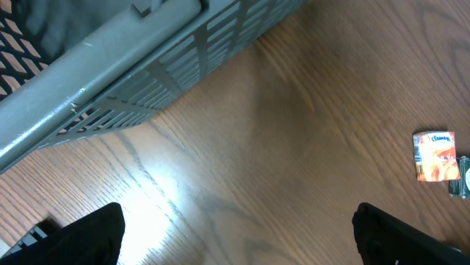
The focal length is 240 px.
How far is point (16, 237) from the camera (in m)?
0.33
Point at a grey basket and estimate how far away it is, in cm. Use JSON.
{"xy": [129, 68], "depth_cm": 12.4}
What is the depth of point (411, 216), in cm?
37.9
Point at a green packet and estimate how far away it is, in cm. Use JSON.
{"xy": [459, 185], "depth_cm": 37.0}
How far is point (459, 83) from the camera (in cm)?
39.2
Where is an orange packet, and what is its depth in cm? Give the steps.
Position in the image: (435, 143)
Edge pixels: (433, 132), (438, 180)
Apparent size = sqrt((438 - 433)**2 + (180 - 132)**2) = 48 px
Real size ~ 7.3 cm
Distance = focal length * real size / apparent size = 240 * 7.3 / 48 = 36.5 cm
